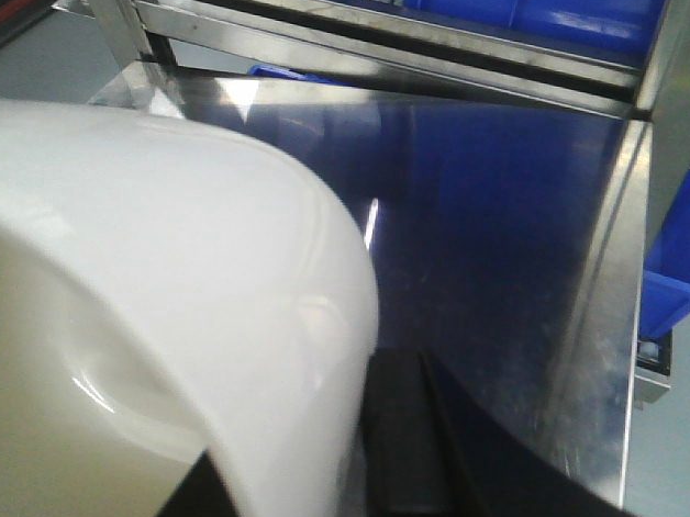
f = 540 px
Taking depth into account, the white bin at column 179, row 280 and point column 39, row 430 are 4.9 in apart.
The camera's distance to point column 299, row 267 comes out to 3.7 in.
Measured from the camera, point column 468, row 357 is 14.0 in away.
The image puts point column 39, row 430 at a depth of 6.7 in.
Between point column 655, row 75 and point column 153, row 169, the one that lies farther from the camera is point column 655, row 75.
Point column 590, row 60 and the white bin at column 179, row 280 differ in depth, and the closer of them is the white bin at column 179, row 280.
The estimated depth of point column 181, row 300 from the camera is 3.0 in.
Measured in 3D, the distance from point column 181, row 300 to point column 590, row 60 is 21.2 in.
